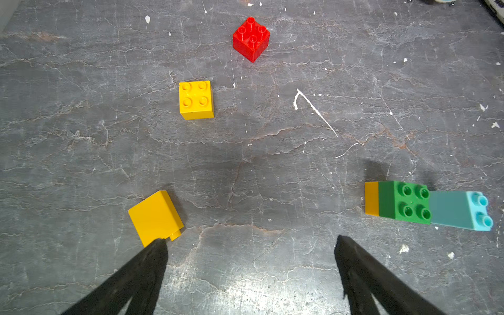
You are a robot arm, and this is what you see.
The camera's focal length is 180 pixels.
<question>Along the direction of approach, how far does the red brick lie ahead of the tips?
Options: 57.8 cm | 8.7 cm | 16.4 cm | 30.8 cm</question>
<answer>16.4 cm</answer>
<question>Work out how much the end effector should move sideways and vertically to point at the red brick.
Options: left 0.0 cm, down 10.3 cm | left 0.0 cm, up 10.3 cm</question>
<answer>left 0.0 cm, up 10.3 cm</answer>
